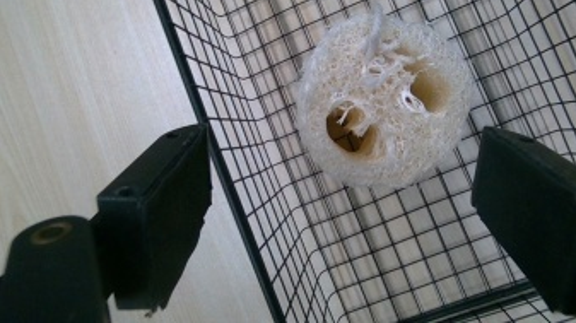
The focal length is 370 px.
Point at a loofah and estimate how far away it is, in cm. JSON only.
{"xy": [385, 111], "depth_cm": 13.0}
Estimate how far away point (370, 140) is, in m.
0.135
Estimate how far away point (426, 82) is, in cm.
13.1
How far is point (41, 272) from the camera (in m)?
0.053
